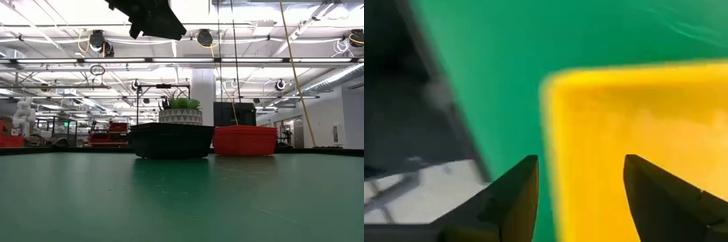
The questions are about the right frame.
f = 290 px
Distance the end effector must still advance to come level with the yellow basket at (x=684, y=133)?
Roughly 6.8 centimetres ahead of the tips.

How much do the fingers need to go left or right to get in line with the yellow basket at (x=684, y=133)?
Should be 7.1 centimetres right.

